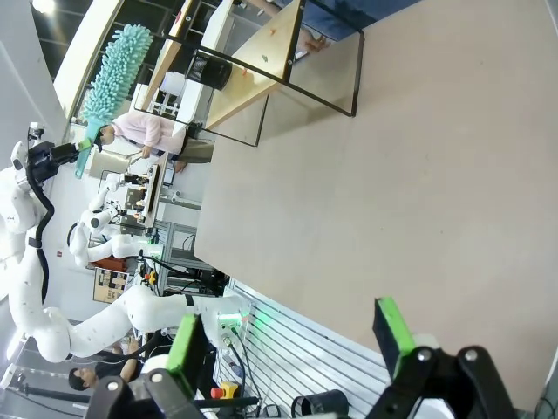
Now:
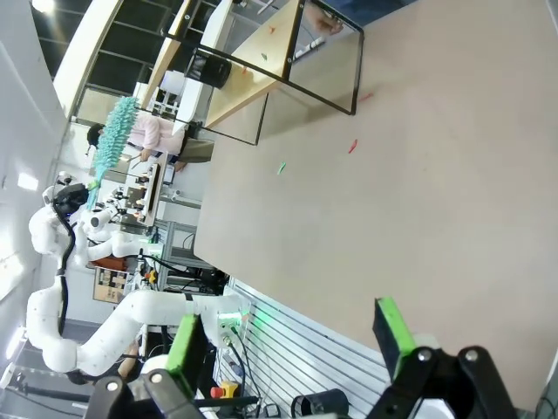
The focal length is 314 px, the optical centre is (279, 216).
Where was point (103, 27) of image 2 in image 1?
[103, 28]
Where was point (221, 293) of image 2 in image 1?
[220, 294]
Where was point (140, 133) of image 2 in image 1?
[142, 130]
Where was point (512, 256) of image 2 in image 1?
[511, 256]
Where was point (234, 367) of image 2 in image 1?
[234, 367]
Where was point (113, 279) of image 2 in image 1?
[113, 280]
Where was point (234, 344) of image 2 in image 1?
[235, 345]
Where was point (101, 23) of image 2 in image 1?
[101, 24]
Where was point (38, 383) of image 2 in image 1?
[39, 384]
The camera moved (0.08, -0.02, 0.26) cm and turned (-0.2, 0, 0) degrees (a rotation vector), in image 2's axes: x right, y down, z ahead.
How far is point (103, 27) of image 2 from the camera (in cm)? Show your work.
Match in image 1: (103, 28)
Lens distortion: too large to triangulate
Estimated depth ≈ 454.6 cm
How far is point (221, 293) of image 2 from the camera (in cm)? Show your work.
Match in image 1: (220, 294)
Lens distortion: small
With the camera's turn undone = (220, 294) rotated by (0.2, 0, 0) degrees = (220, 293)
Shift in x = 220 − 221 = -1 px, too small to triangulate
Estimated depth ≈ 260.6 cm
